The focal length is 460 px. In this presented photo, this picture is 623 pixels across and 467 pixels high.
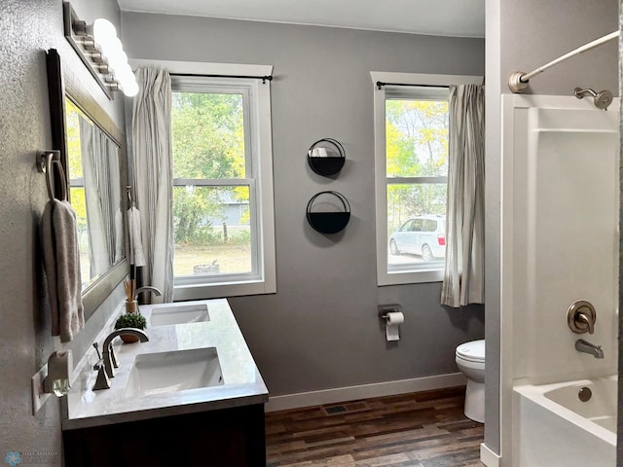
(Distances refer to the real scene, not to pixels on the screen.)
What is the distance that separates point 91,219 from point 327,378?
2082mm

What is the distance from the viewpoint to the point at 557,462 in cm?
205

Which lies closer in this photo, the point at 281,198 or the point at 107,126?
the point at 107,126

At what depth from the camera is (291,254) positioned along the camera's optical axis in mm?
3125

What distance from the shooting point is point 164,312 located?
2.61 meters

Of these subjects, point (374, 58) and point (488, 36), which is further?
point (374, 58)

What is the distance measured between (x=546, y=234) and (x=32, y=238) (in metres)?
2.24

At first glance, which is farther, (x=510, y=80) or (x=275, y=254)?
(x=275, y=254)

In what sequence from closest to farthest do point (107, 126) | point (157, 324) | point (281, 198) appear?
point (107, 126)
point (157, 324)
point (281, 198)

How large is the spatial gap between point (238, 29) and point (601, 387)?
2.97 meters

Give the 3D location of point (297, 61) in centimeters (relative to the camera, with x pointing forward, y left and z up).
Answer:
(307, 9, 116)

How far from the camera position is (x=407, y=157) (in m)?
3.40

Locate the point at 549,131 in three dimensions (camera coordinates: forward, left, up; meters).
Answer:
(2.29, -1.19, 0.51)

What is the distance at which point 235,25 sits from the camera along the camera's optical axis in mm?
2965

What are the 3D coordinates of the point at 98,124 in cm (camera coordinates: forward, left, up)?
(188, 88, 45)

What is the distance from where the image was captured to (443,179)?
137 inches

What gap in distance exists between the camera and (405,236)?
3447 mm

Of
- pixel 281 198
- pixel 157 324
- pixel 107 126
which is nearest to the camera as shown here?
pixel 107 126

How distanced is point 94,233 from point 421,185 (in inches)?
94.6

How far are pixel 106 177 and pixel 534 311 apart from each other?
218 centimetres

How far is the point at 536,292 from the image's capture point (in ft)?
7.66

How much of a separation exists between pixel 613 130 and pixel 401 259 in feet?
5.15

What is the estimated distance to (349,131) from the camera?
10.4 feet
